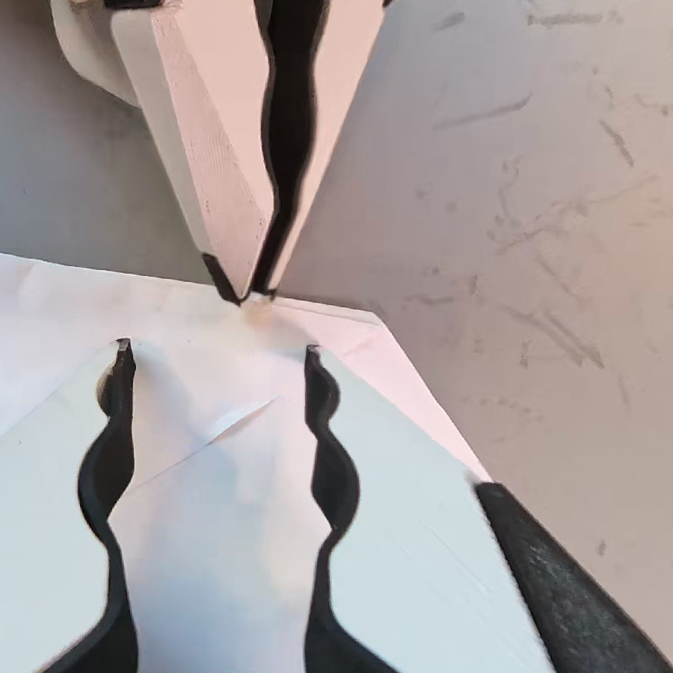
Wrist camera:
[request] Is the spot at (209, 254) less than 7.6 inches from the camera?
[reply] Yes.
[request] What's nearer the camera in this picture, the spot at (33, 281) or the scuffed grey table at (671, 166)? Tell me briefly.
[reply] The spot at (33, 281), by the look of it.
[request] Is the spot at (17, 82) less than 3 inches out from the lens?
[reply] No.
